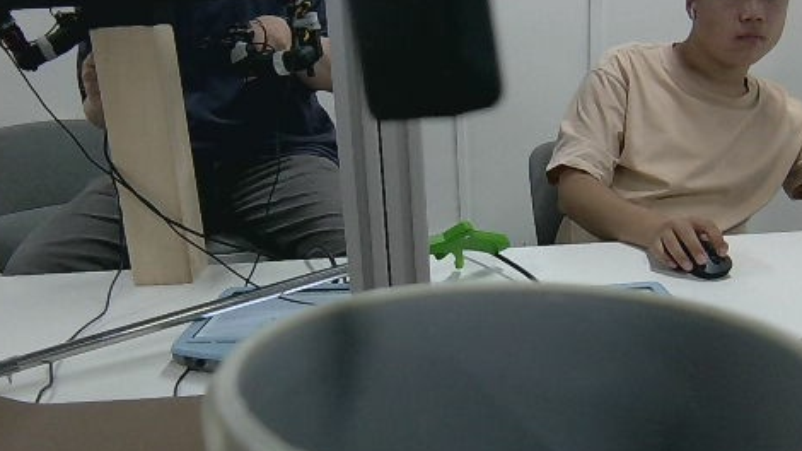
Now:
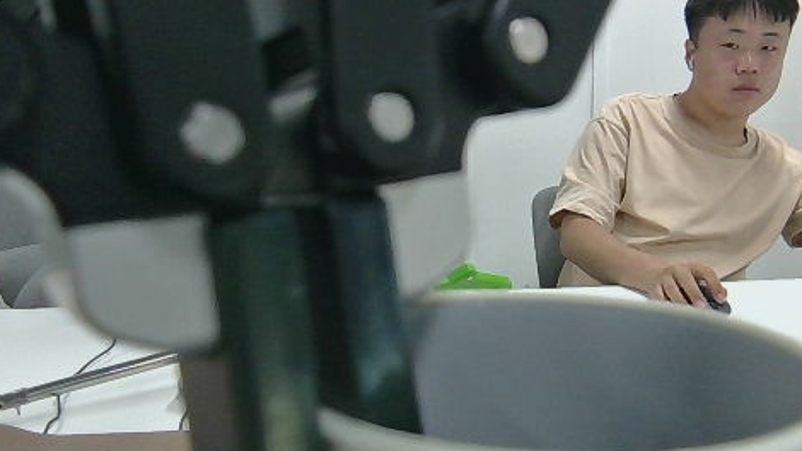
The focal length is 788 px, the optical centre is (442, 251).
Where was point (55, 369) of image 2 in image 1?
[48, 336]
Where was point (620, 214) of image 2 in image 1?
[619, 168]
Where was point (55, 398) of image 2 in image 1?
[47, 366]
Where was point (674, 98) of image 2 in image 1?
[674, 47]
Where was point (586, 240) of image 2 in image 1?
[584, 195]
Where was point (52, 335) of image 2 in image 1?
[44, 302]
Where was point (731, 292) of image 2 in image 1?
[732, 247]
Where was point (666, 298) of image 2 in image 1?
[666, 255]
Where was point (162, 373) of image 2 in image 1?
[158, 337]
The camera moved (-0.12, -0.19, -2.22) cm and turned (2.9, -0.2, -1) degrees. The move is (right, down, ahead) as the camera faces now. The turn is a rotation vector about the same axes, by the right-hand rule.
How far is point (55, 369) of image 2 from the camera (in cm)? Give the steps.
Match in image 1: (48, 336)
Lens distortion: small
With the camera's turn undone = (48, 336) rotated by (-2.9, 0.2, 1) degrees = (47, 369)
Disparity in x = 47 - 55 = -8 px, too small to triangulate
Estimated depth ≈ 108.0 cm
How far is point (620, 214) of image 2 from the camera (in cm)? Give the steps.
Match in image 1: (619, 168)
Lens distortion: small
With the camera's turn undone = (619, 168) rotated by (-2.9, 0.2, 1) degrees = (622, 211)
Disparity in y = 211 - 214 = -3 px, too small to triangulate
Estimated depth ≈ 155.7 cm
